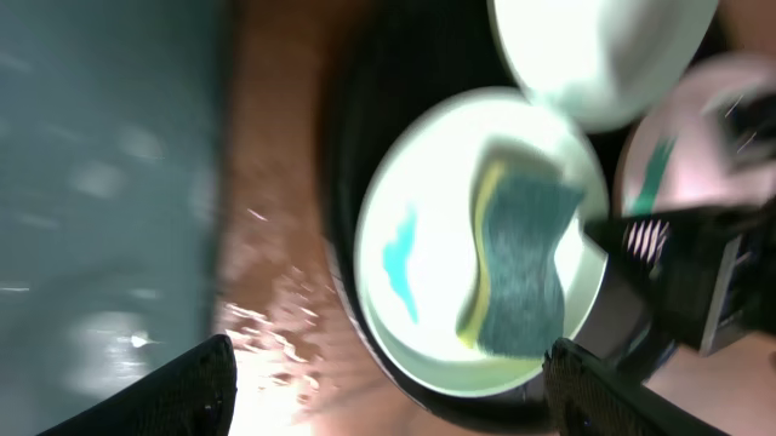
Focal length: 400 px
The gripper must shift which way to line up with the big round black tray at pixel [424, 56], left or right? right
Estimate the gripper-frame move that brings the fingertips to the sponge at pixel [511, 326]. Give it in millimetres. 77 mm to the right / 101 mm down / 125 mm forward
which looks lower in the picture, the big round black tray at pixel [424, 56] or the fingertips the fingertips
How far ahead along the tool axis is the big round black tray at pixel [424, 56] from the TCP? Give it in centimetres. approx. 16.8 cm
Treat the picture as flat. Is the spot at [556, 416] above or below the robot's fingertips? below
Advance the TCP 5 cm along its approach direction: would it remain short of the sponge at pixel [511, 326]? yes
